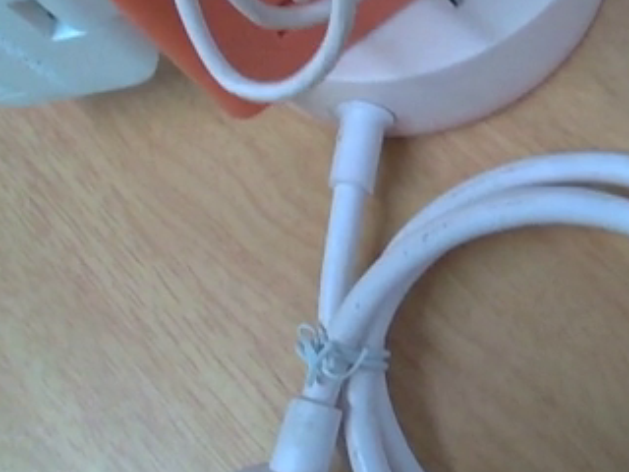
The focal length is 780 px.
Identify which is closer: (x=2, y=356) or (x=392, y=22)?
(x=392, y=22)

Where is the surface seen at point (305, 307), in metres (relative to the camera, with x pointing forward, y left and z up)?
(0.183, 0.002, -0.017)

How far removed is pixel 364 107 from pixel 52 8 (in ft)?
0.222

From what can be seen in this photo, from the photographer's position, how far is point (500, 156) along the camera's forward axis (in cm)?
18.0

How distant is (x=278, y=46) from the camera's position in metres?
0.157

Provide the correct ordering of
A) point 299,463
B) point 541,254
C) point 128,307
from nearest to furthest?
1. point 299,463
2. point 541,254
3. point 128,307

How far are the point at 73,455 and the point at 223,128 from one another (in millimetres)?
89

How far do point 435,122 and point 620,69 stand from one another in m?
0.045

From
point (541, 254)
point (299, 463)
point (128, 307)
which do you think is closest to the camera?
point (299, 463)

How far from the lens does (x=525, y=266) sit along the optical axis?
170mm

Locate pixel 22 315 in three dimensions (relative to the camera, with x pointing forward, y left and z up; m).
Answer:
(0.207, 0.076, -0.021)

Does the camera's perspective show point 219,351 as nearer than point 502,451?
No

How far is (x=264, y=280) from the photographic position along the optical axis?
0.189 metres

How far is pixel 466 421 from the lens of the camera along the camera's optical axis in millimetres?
164

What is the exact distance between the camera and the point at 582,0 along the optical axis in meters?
0.167

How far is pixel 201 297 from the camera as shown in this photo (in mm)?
193

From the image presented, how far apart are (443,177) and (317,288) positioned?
4.0cm

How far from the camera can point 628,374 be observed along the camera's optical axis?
0.515 feet

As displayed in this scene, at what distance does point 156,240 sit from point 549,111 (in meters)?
0.103

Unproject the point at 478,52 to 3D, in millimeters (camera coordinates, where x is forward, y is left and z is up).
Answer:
(159, -34, 38)

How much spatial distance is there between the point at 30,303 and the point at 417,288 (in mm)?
103

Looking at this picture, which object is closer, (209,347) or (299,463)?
(299,463)

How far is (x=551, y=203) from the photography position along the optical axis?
154 mm
